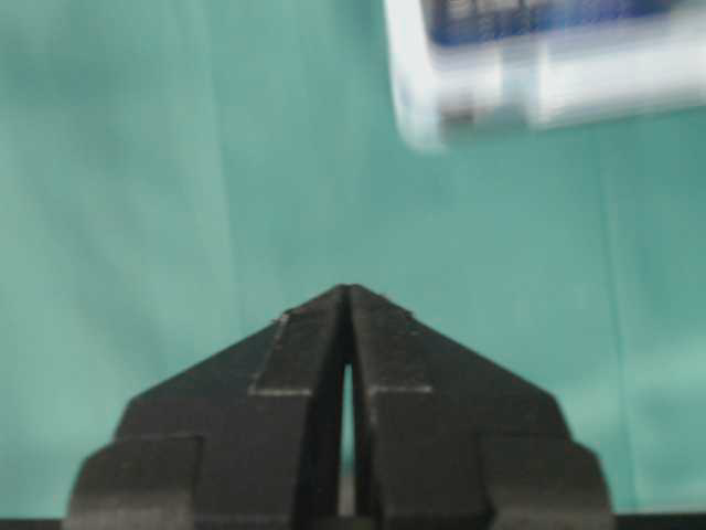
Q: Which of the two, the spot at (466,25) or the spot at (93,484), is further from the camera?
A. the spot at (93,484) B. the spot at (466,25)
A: B.
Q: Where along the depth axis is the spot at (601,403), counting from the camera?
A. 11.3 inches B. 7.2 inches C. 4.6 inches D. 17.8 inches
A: D.
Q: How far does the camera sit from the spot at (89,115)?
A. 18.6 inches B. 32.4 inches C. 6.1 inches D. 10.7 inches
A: A.
